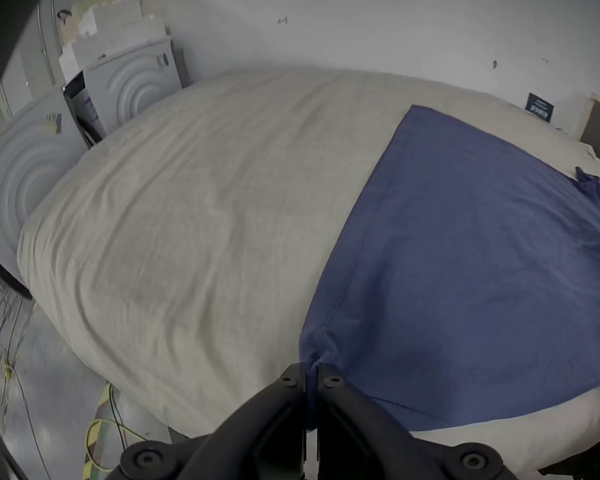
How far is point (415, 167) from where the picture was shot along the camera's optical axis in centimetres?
24.5

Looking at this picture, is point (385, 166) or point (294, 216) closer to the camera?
point (294, 216)

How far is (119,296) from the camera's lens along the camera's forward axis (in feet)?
0.566

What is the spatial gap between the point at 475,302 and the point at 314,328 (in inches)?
4.76

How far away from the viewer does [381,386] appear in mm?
111

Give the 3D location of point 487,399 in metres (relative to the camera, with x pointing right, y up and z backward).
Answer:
(0.121, -0.099, -0.090)

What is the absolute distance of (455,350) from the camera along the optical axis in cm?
11.5

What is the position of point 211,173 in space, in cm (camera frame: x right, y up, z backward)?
(-11.3, 8.6, -27.7)

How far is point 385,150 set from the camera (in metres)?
0.275

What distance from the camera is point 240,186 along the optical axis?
0.816 feet

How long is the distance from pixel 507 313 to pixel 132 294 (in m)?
0.318

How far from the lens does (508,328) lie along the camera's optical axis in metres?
0.115

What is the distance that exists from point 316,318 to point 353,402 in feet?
0.260

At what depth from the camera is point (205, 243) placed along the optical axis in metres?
0.199

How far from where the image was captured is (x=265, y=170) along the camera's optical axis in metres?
0.264

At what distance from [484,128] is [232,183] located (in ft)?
1.639

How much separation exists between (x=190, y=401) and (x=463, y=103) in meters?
0.817

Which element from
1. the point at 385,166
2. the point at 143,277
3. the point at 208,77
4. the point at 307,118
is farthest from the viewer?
the point at 208,77

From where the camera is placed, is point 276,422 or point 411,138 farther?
point 411,138

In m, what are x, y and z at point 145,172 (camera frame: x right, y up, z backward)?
(-0.253, 0.117, -0.319)

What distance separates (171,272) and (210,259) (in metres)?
0.040

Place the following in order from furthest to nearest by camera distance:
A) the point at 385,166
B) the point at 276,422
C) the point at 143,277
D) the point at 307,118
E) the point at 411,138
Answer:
the point at 307,118 → the point at 411,138 → the point at 385,166 → the point at 143,277 → the point at 276,422
